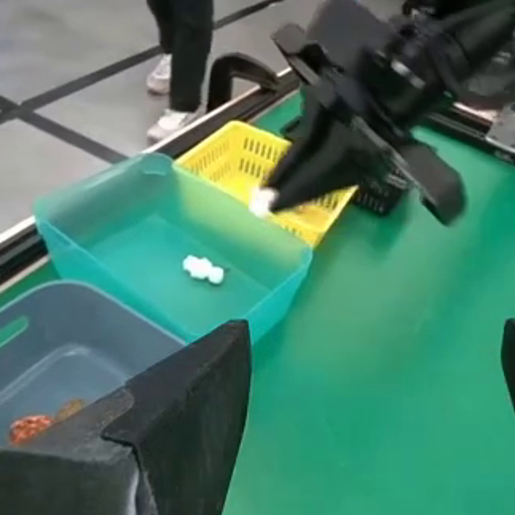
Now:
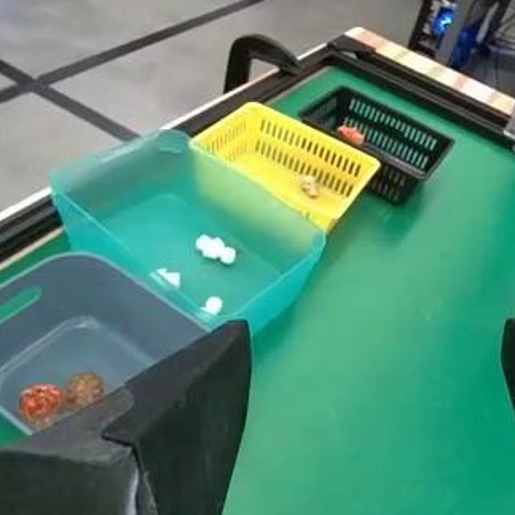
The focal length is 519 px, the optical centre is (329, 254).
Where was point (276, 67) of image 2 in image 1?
[257, 85]
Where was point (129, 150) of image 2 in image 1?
[113, 175]
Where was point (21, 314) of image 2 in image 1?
[9, 345]
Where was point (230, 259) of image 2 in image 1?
[218, 278]
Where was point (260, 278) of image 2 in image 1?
[249, 295]
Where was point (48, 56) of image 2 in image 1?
[31, 81]
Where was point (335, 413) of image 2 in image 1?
[329, 428]
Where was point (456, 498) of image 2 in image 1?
[454, 507]
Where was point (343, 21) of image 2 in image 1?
hidden
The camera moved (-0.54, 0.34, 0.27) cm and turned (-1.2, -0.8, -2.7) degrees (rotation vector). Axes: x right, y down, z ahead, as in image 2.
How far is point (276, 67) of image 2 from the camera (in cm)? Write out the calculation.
In image 1: (257, 85)
Lens distortion: small
Without the rotation = (257, 85) rotated by (1.2, 0.8, 2.7) degrees = (272, 70)
Disparity in x = 272 - 276 = -4 px, too small to triangulate
Estimated depth ~ 71.8 cm
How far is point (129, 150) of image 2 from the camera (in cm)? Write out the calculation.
In image 1: (113, 175)
Lens distortion: small
Without the rotation = (113, 175) rotated by (1.2, 0.8, 2.7) degrees = (125, 154)
Disparity in x = 125 - 129 = -4 px, too small to triangulate
Estimated depth ~ 43.4 cm
